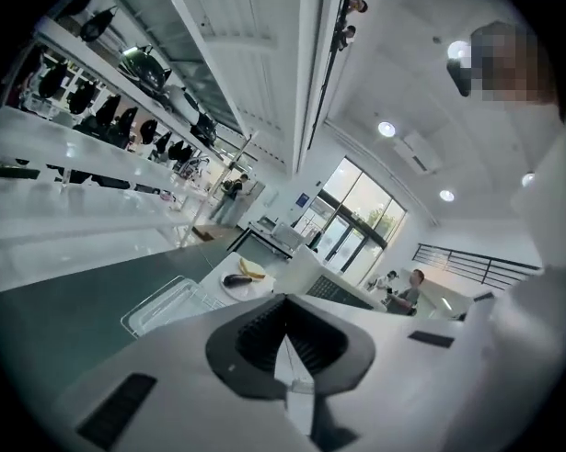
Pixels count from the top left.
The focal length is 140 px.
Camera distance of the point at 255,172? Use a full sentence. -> The distance from the camera to the point at 255,172 is 4.72 meters.
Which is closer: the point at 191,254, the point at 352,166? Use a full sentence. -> The point at 191,254 and the point at 352,166 differ in depth, and the closer of them is the point at 191,254.
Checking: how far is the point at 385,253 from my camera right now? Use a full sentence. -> The estimated depth of the point at 385,253 from the camera is 4.47 meters.
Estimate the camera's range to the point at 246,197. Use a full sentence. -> The point at 246,197 is at a depth of 4.44 meters.
